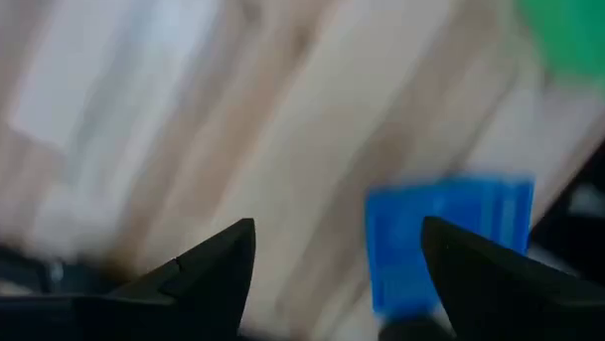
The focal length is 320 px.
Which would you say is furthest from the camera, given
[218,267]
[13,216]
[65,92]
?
[13,216]

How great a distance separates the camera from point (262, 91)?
28.1cm

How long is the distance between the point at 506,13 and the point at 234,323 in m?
0.347

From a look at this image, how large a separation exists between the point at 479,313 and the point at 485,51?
0.300 metres

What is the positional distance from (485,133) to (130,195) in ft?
1.143

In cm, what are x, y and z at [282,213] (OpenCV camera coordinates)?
(-1.9, 4.2, 31.7)

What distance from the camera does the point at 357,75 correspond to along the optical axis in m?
0.289

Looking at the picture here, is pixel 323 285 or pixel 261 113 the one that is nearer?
pixel 261 113

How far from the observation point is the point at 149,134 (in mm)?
276

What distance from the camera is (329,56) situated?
28.0 centimetres

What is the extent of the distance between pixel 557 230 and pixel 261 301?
356 mm

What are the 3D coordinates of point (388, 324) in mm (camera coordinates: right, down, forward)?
(102, 181, 371)

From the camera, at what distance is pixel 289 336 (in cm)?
36.3

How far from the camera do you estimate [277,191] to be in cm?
30.9

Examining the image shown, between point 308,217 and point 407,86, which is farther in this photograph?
point 308,217

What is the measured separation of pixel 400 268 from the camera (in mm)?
344

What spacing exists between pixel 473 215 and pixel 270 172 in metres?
0.210

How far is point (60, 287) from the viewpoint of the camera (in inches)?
10.85

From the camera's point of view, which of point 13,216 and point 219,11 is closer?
point 219,11

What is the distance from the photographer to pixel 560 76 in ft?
1.050

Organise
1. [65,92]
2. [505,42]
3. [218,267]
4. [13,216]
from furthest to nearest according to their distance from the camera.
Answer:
[505,42] > [13,216] > [65,92] > [218,267]

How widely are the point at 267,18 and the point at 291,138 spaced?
0.102 meters

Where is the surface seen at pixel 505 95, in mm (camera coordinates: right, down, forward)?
(203, -75, 317)
